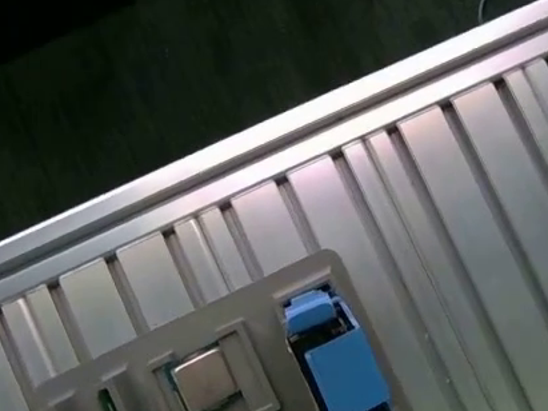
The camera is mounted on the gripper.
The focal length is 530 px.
[request] Which is nearer to the camera, would you say: the spot seen at (342, 371) or the spot at (174, 402)?
[reply] the spot seen at (342, 371)
[request] Which has more distance from the camera: the spot at (7, 102) or the spot at (128, 360)?
[reply] the spot at (7, 102)
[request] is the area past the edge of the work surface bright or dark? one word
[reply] Dark
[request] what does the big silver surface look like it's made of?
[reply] It looks like metal, probably aluminium.
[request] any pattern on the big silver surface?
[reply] Yes, it has long parallel grooves running across it.
[request] I'm wondering how far the spot at (42, 258) is from the spot at (475, 60).
[reply] approximately 31.4 cm
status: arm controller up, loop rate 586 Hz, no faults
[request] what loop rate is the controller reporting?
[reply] 586 Hz
[request] How far is the spot seen at (342, 371) located from the spot at (7, 102)?
[reply] approximately 125.8 cm
